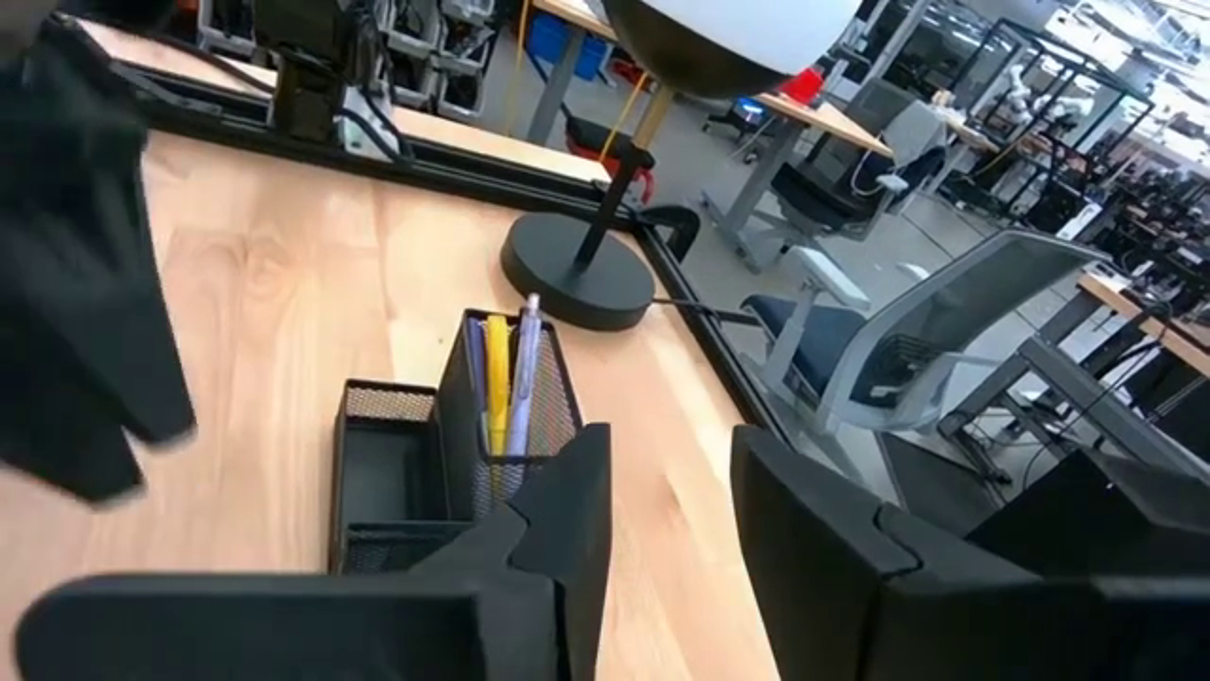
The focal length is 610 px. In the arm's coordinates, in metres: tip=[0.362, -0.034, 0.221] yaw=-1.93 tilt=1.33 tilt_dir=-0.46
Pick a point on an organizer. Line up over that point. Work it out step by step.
Organizer: pixel (422, 481)
Going straight down, the gripper lands: below the image
Error right in the image ~ -0.035 m
Error up in the image ~ 0.160 m
Image right, in the arm's axes = (cos(yaw), sin(yaw)) = (cos(-1.93), sin(-1.93)) = (-0.352, -0.936)
Image up, in the arm's axes = (-sin(yaw), cos(yaw)) = (0.936, -0.352)
Move = error right * image right + error up * image up = -0.035 * (-0.352, -0.936) + 0.160 * (0.936, -0.352) = (0.162, -0.024) m
Target = tip + move = (0.362, -0.034) + (0.162, -0.024) = (0.524, -0.058) m
Length of the move = sqrt(0.162**2 + (-0.024)**2) = 0.164 m
Lined up already (within 0.02 m)? 0.164 >= 0.02, so no
